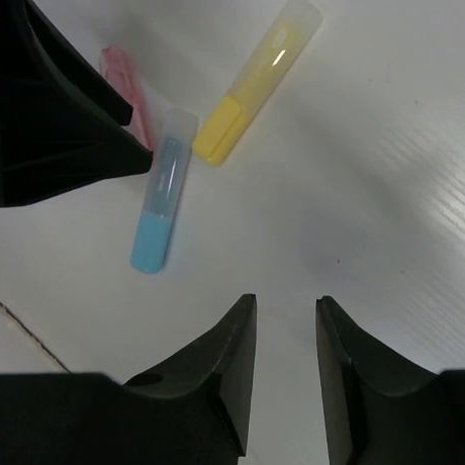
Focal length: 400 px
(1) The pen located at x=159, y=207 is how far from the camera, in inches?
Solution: 11.0 in.
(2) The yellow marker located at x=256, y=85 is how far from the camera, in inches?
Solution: 9.8 in.
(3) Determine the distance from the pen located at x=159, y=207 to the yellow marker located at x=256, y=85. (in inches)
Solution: 4.2 in.
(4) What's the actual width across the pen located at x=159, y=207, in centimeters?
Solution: 2.6 cm.
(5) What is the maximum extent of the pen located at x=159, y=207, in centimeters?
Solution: 11.7 cm.
